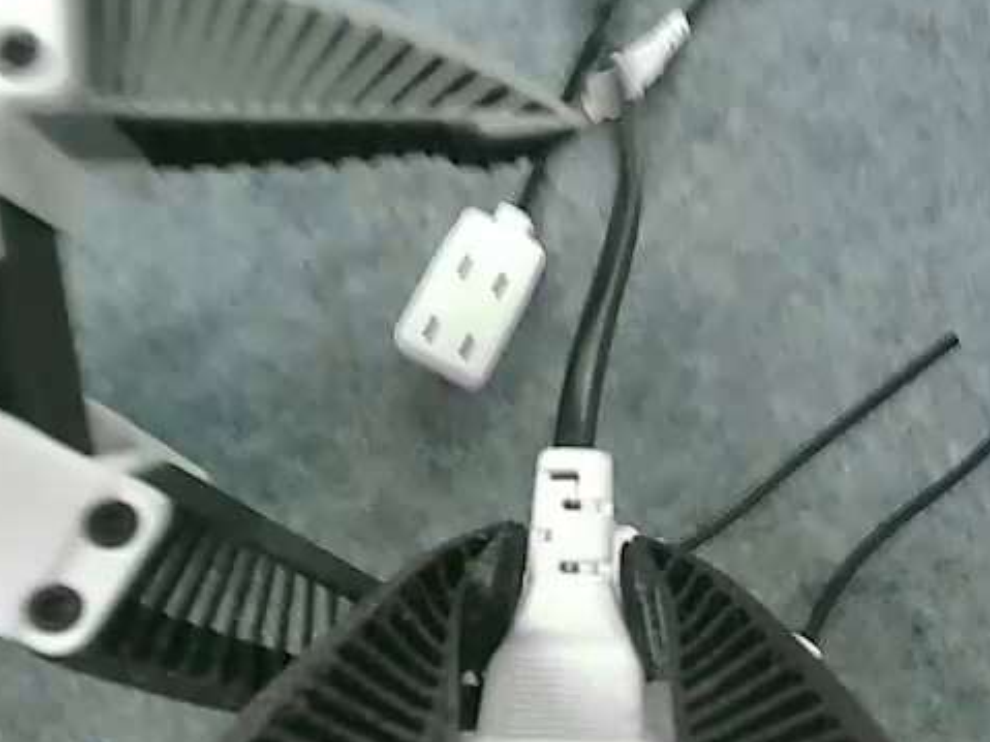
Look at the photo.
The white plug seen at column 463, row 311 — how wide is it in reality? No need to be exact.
Around 3 centimeters

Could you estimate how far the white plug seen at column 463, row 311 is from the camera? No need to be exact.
Around 29 centimeters

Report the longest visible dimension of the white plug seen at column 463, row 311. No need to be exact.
Around 6 centimeters

